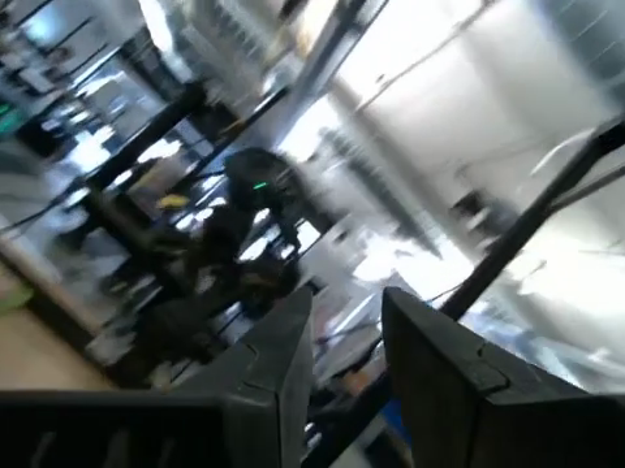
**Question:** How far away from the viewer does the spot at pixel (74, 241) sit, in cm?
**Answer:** 356.0 cm

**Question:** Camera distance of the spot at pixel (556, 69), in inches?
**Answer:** 108.1 in

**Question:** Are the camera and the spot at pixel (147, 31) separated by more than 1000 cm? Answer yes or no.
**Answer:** no

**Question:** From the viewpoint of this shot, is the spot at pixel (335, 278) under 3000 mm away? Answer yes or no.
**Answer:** no

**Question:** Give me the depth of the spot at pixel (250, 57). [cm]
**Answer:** 459.2 cm

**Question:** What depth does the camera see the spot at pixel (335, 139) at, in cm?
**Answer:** 485.7 cm

